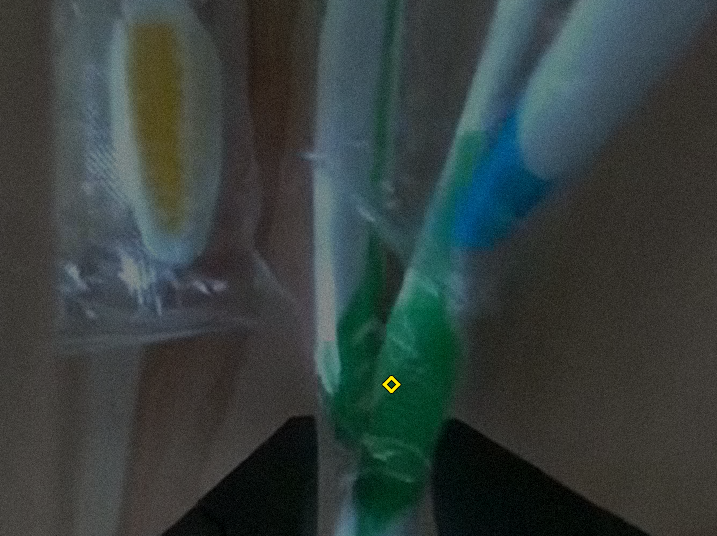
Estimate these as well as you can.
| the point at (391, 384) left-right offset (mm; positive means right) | 3 |
